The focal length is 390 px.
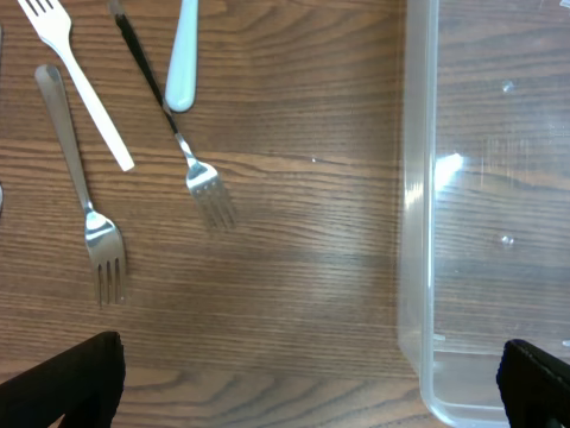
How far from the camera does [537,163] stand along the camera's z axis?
0.284 m

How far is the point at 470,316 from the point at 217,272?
19.0 cm

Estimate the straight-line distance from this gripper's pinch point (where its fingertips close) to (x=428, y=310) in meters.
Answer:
0.119

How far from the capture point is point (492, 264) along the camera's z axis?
0.915 ft

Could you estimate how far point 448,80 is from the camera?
0.293 meters

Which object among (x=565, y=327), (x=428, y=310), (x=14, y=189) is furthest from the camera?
(x=14, y=189)

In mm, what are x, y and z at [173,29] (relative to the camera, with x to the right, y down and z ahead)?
(-86, -144, 306)

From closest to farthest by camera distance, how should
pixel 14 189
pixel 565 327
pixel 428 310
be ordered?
pixel 428 310 → pixel 565 327 → pixel 14 189

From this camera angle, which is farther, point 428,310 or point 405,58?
point 405,58

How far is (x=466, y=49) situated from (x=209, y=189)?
229mm

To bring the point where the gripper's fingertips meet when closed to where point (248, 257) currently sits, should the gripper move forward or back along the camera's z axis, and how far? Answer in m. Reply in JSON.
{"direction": "forward", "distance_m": 0.192}

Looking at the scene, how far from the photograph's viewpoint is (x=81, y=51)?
12.11 inches

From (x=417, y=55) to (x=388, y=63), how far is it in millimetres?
24

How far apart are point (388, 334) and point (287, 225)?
0.359ft

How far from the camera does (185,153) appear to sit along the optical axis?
0.296 metres

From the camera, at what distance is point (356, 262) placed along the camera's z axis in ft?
0.930

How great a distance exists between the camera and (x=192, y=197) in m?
0.293

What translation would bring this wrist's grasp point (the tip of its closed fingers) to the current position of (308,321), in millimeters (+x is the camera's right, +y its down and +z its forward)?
(11, 44, 186)

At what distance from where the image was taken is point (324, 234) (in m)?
0.286

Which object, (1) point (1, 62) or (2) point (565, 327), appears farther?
(1) point (1, 62)

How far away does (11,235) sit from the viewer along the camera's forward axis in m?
0.296

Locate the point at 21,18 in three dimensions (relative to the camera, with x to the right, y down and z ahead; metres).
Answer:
(-0.202, -0.151, 0.312)

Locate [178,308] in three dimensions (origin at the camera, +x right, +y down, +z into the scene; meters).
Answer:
(-0.076, 0.069, 0.286)

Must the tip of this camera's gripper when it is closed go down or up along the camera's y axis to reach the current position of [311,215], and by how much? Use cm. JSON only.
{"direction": "up", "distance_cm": 3.3}

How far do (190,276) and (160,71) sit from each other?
157 millimetres

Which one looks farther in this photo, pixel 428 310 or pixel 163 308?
pixel 163 308

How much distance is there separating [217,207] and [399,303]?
0.500 feet
